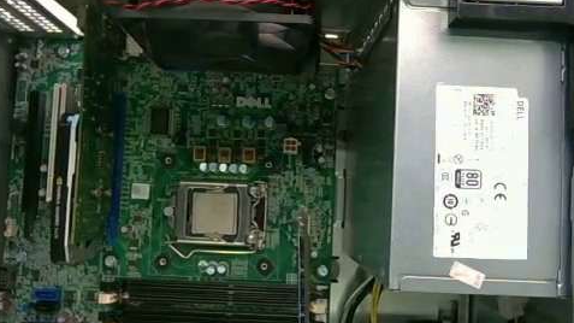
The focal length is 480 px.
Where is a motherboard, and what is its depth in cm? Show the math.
Pixel: (171, 201)
Opposite edges: (9, 181), (333, 215)
Apparent size = sqrt((333 - 9)^2 + (215 - 181)^2) = 326 px
Real size: about 24.3 cm
Distance from the camera = focal length * real size / apparent size = 480 * 24.3 / 326 = 35.8 cm
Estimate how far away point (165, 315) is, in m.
0.345
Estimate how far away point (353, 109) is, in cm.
34.0
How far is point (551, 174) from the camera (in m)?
0.214
